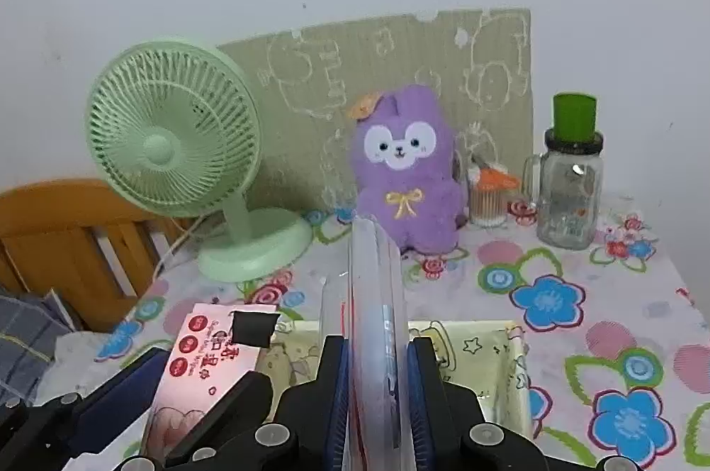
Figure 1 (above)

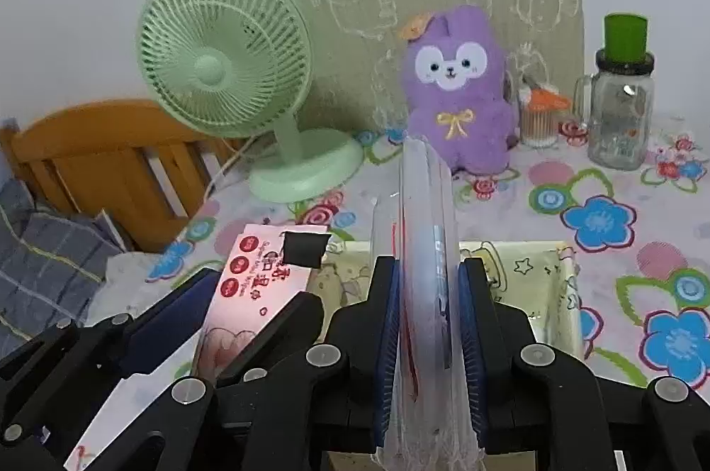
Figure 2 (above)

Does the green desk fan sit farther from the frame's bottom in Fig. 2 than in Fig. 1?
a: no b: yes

b

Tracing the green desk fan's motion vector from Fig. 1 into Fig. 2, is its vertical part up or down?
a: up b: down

a

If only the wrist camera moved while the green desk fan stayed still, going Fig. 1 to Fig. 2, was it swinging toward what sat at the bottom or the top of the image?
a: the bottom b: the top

a

